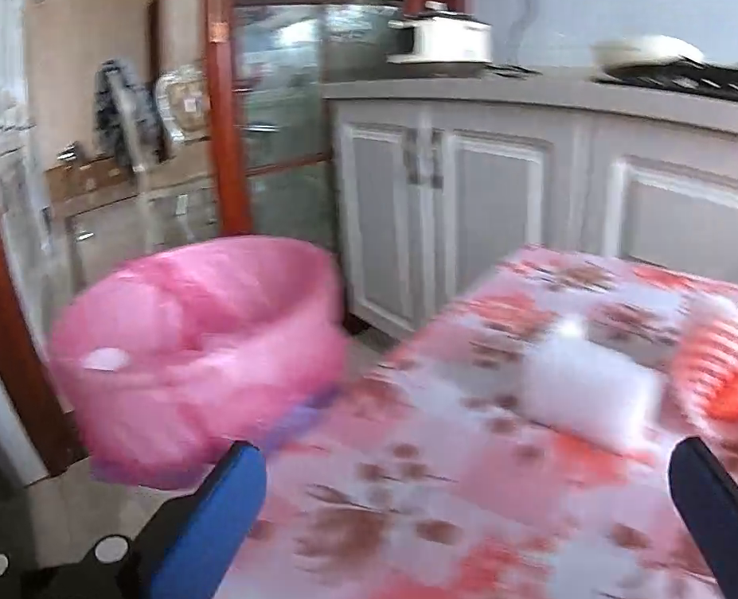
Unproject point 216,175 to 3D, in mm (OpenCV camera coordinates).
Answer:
(-432, -337, 1286)

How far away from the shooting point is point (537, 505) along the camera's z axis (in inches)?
9.37

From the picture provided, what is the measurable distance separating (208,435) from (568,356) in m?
0.227

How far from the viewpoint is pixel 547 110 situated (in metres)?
0.740

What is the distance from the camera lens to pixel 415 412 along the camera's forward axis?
32.5 cm

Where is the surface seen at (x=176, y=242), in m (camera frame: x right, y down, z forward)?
(-1.186, -0.343, 2.822)

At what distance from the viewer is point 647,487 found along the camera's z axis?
0.232 m

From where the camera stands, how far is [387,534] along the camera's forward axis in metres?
0.238

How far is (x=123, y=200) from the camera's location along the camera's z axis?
162.75 inches

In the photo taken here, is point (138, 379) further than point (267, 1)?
No

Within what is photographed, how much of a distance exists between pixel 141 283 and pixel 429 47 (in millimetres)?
1044

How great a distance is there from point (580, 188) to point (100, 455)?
0.755 meters

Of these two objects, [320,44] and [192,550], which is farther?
[320,44]

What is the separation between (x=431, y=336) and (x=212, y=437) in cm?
20.5

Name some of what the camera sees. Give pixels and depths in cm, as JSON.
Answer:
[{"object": "red-and-white wrapper", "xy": [733, 375], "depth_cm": 23.0}, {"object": "pink bag", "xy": [194, 356], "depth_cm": 27.1}, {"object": "white packet", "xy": [584, 387], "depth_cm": 26.1}, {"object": "flowered tablecloth", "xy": [470, 579], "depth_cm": 20.5}]

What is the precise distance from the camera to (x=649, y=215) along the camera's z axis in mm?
651

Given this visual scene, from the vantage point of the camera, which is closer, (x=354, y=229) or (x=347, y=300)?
(x=354, y=229)

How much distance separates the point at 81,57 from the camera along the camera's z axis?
4228mm
